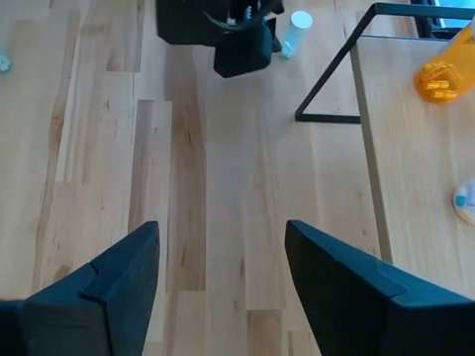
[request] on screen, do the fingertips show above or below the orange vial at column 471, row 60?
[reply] In the frame, the fingertips are below the orange vial at column 471, row 60.
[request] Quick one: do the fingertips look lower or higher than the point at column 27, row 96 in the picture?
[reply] The fingertips are lower in the picture.
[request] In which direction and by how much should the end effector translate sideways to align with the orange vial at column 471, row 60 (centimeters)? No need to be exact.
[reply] Close to 18 centimeters right.
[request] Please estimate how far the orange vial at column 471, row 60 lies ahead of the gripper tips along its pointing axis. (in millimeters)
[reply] About 140 millimeters.
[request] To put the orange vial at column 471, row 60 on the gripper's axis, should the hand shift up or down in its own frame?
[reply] You'd move up.
